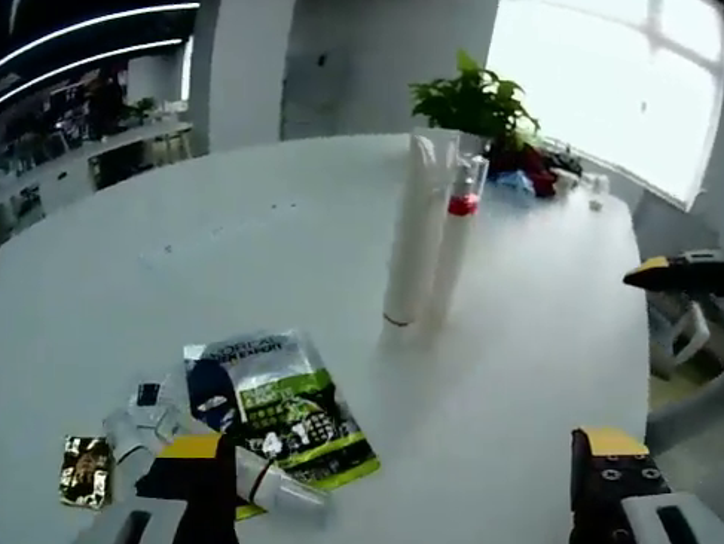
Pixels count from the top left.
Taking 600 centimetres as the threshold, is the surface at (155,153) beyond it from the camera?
no

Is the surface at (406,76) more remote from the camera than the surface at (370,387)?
yes

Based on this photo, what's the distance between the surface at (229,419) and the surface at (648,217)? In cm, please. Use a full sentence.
A straight line from the surface at (229,419) to the surface at (648,217) would be 154.1 centimetres long.

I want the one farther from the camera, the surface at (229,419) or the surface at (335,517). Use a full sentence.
Of the pair the surface at (229,419) and the surface at (335,517), the one farther out is the surface at (229,419).

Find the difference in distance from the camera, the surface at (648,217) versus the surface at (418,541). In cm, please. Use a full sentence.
Relative to the camera, the surface at (648,217) is deeper than the surface at (418,541) by 77.8 centimetres.

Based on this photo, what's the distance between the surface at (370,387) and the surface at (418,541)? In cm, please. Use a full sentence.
The Euclidean distance from the surface at (370,387) to the surface at (418,541) measures 12.8 centimetres.

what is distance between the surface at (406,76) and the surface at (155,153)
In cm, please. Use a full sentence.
The real-world distance between the surface at (406,76) and the surface at (155,153) is approximately 249.1 centimetres.

